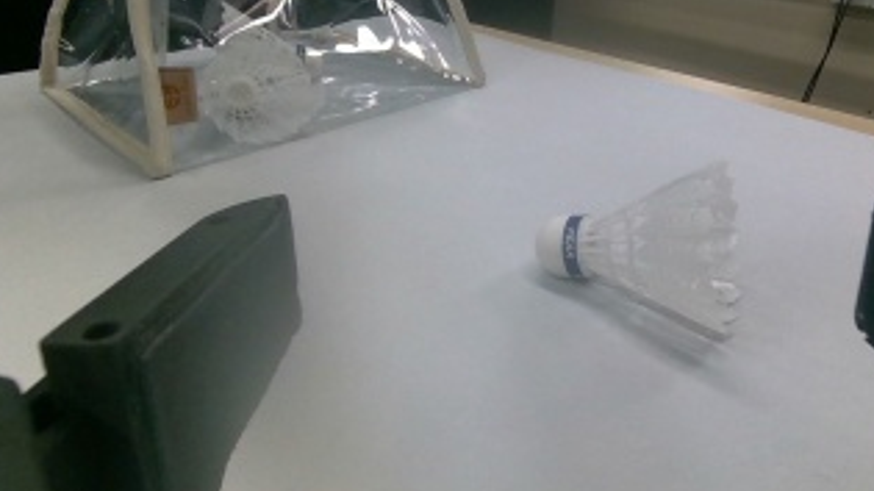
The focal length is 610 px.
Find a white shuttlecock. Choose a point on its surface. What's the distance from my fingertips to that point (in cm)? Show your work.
Where the fingertips would meet: at (571, 211), depth ≈ 11.2 cm
White shuttlecock: at (262, 84), depth ≈ 36.0 cm
Ahead = object depth - fingertip depth = 36.0 - 11.2 = 24.8 cm
Right of the fingertips ≈ -16.5 cm
Down from the fingertips ≈ -6.2 cm
Distance = sqrt(ahead^2 + right^2 + down^2) = sqrt(24.8^2 + (-16.5)^2 + (-6.2)^2) = 30.4 cm
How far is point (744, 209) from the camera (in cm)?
31.4
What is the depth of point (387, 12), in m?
0.441
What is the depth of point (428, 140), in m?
0.386
